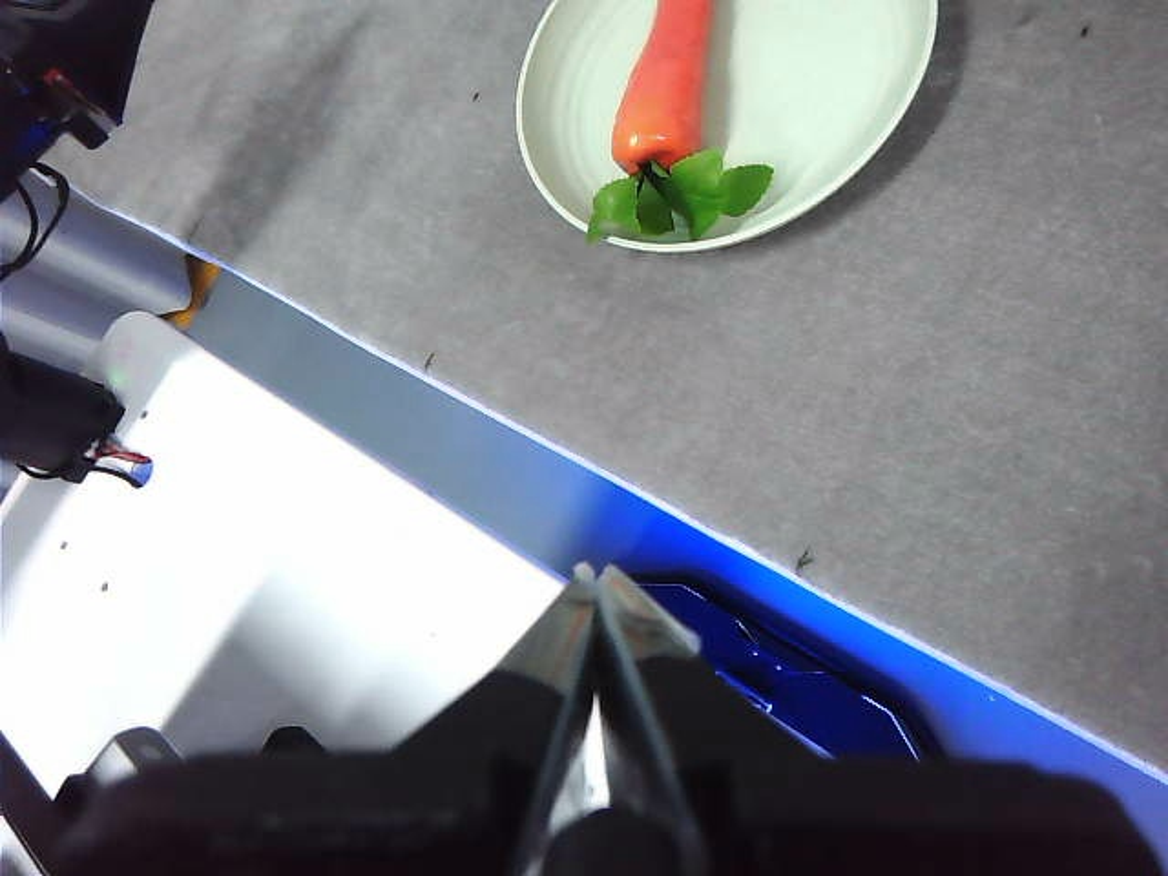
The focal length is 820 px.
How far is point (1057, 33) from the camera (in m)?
0.34
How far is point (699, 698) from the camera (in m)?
0.09
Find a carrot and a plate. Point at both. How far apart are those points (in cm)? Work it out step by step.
Carrot: at (659, 117), depth ~ 36.1 cm
Plate: at (813, 81), depth ~ 38.0 cm
Gap across the image ~ 7.6 cm
Depth gap = 38.0 - 36.1 = 1.9 cm
Total distance = sqrt(gap across the image**2 + depth gap**2) = sqrt(7.6**2 + 1.9**2) = 7.8 cm
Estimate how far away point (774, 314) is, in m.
0.36
